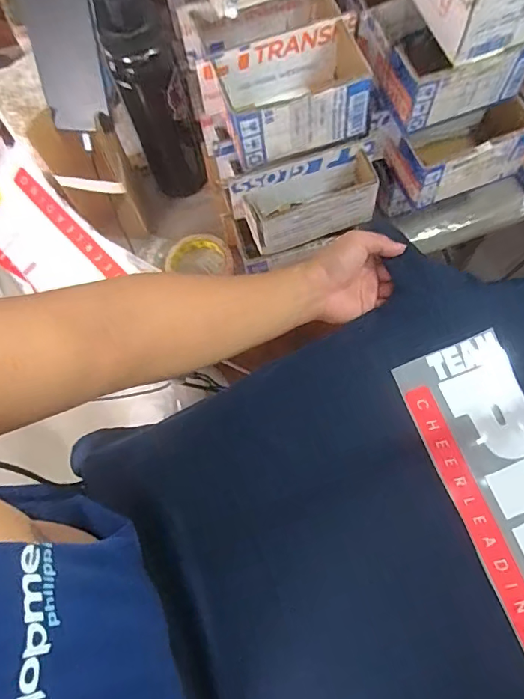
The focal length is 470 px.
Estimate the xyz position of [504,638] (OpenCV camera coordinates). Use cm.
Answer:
(22.0, 26.3, 39.5)

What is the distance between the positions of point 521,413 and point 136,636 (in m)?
0.402

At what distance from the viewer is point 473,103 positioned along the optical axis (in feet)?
1.853

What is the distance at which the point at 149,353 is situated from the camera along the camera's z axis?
393 mm

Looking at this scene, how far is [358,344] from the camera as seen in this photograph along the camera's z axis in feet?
1.651

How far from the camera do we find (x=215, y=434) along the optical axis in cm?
49.7

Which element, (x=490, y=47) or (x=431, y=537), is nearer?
(x=431, y=537)

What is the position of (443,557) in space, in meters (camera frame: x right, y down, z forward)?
(0.177, 0.203, 0.432)

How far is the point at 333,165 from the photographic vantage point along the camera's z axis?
59.5cm

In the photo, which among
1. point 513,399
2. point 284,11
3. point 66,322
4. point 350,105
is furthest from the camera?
point 284,11

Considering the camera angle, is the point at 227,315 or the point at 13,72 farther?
the point at 13,72

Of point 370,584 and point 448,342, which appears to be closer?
point 370,584

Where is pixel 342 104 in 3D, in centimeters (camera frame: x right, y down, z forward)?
(8.9, -25.8, 52.3)

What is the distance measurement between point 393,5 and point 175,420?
52.5 centimetres

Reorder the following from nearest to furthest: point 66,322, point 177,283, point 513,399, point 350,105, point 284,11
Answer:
point 66,322, point 177,283, point 513,399, point 350,105, point 284,11

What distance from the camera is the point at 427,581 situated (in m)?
0.427

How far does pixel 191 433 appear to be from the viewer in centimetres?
49.8

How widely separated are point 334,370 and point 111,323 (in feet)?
0.776

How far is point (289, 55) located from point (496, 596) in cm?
60.5

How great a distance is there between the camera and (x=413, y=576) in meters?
0.433

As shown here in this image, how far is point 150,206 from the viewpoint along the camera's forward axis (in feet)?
2.554

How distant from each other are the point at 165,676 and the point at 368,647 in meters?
0.181

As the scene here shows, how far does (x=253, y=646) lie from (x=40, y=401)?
305 millimetres
